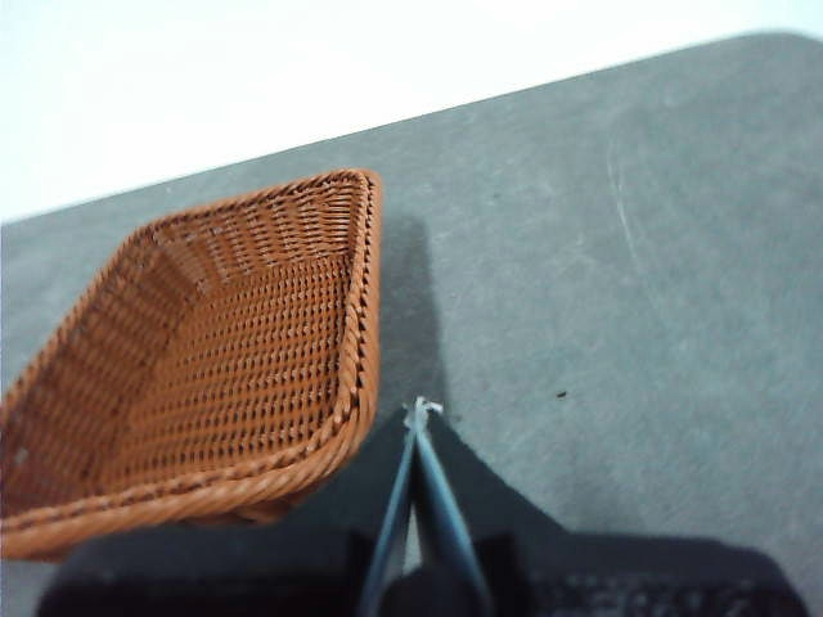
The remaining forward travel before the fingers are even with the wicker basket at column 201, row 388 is 189 mm.
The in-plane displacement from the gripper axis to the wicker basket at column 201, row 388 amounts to 130 mm left and 98 mm down.
